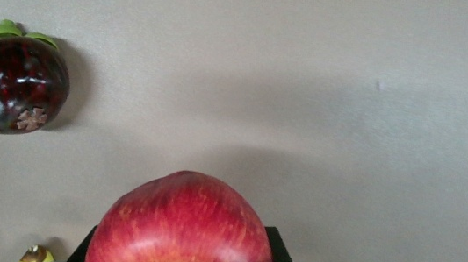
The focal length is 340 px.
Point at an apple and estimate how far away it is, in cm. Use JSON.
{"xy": [179, 257], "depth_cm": 10.7}
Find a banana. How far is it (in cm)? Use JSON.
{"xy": [37, 255], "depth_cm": 22.4}
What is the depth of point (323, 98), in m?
0.233
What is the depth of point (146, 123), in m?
0.234
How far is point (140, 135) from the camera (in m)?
0.235
